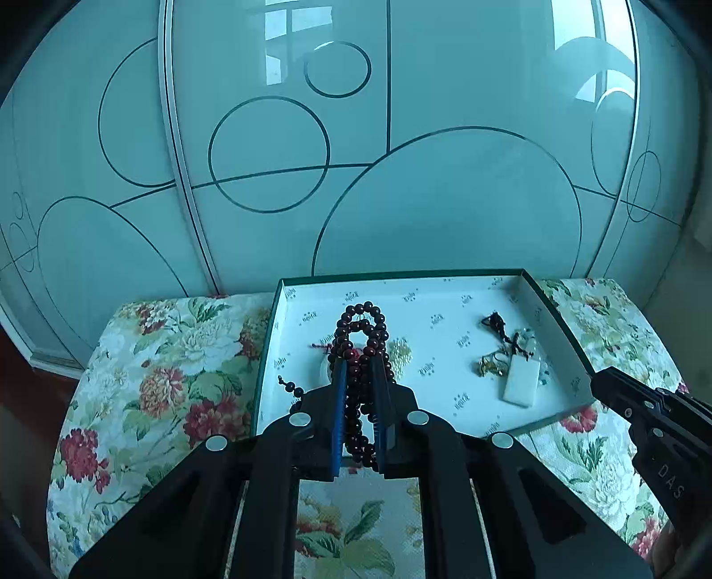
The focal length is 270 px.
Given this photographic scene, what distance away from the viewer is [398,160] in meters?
0.296

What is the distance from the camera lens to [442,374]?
25.7 cm

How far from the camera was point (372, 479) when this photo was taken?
182mm

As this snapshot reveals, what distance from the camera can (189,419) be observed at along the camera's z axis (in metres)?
0.211

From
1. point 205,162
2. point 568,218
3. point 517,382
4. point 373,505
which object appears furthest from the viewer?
point 568,218

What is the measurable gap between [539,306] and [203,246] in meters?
0.468

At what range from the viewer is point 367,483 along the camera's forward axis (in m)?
0.180

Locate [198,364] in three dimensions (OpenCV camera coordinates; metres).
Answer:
(-0.181, 0.074, 0.263)

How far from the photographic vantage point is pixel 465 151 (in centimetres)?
28.8

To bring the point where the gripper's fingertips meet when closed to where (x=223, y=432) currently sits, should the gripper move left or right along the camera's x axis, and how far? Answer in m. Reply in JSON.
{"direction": "left", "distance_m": 0.125}

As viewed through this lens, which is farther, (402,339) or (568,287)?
(568,287)

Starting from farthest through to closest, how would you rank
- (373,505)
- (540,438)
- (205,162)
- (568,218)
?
1. (568,218)
2. (205,162)
3. (540,438)
4. (373,505)

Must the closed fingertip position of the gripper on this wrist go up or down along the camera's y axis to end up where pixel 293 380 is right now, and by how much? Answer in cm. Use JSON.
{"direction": "down", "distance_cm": 4.5}

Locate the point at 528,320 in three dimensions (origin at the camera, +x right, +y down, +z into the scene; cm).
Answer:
(22.2, 2.9, 30.8)

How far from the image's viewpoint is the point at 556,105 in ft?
0.761

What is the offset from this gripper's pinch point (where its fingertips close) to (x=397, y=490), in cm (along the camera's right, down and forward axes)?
(3.0, 11.6, 4.4)

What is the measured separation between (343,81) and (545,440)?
422 mm

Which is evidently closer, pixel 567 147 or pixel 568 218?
pixel 567 147

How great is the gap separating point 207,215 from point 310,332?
8.34 inches

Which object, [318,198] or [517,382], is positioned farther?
[318,198]

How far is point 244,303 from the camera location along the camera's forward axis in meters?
0.342

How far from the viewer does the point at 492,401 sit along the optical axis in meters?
0.229

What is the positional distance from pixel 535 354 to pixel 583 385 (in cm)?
7.2

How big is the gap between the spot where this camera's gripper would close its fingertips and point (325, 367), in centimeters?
14.2

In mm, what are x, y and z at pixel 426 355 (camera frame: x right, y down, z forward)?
(70, 60, 275)

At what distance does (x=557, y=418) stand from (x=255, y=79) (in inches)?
18.37

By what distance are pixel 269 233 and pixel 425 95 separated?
0.864ft
